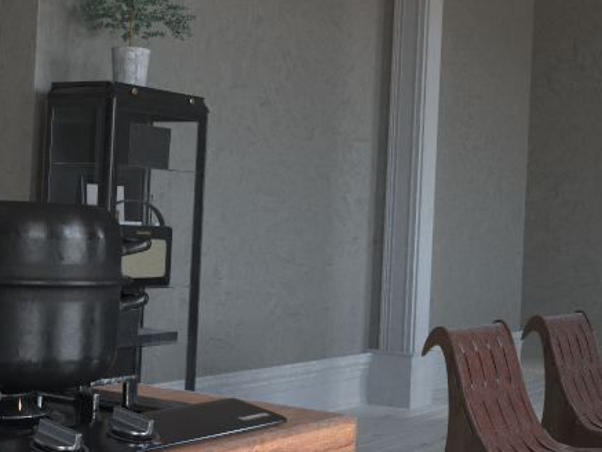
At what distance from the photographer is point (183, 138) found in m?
4.41

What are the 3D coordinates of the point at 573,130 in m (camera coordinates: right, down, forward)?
(1.97, -0.69, 8.87)

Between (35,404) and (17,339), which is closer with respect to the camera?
(17,339)

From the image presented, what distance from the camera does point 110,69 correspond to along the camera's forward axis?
15.4 feet

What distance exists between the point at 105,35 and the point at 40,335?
12.6 ft

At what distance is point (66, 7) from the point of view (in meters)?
4.45

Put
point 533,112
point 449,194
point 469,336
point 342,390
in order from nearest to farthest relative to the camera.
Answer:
point 469,336
point 342,390
point 449,194
point 533,112

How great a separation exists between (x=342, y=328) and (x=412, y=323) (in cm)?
42

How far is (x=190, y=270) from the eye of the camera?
4483mm

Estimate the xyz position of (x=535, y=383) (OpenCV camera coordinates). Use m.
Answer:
(1.56, 1.05, 8.26)

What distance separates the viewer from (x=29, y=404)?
99 centimetres

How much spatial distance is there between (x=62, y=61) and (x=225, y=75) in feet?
4.44

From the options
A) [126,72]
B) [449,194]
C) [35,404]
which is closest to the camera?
[35,404]

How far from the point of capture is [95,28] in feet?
14.5

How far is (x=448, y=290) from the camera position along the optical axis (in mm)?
7956

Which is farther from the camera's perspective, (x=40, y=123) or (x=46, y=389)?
(x=40, y=123)

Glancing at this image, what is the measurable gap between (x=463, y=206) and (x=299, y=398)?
90.2 inches

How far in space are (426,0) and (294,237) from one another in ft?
5.37

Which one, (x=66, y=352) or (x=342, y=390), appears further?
(x=342, y=390)

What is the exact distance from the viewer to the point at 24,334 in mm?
919

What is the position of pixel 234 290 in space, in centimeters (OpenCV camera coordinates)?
(-32, 31, 584)

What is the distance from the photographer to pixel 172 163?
14.3 ft

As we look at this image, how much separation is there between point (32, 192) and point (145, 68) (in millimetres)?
602
